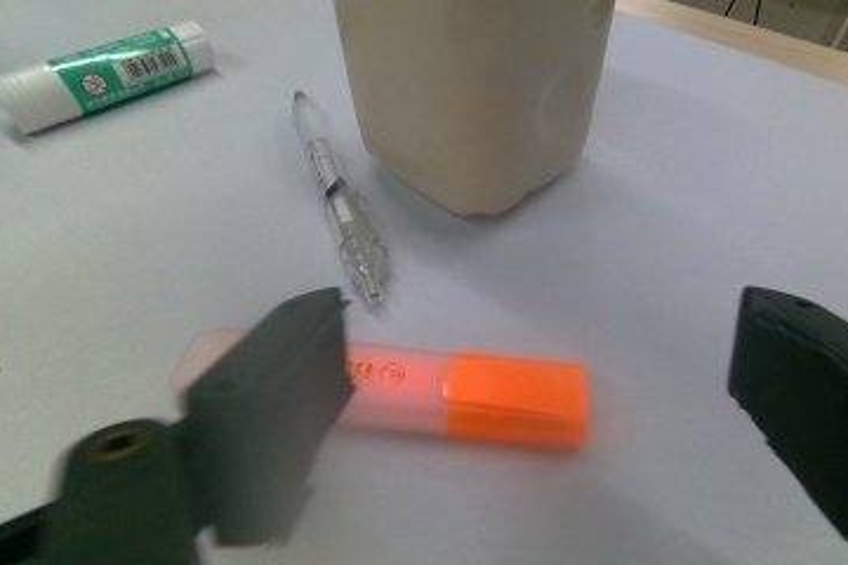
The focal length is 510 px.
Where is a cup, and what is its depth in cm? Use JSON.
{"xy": [474, 71], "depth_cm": 15.5}
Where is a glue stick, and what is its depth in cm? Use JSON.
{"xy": [69, 88], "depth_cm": 23.7}
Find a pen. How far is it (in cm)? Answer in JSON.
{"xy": [361, 248], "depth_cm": 18.9}
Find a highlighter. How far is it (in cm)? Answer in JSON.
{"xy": [481, 396], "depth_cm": 14.3}
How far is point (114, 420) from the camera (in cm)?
15.0
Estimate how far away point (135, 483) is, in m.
0.05
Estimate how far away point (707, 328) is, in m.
0.18
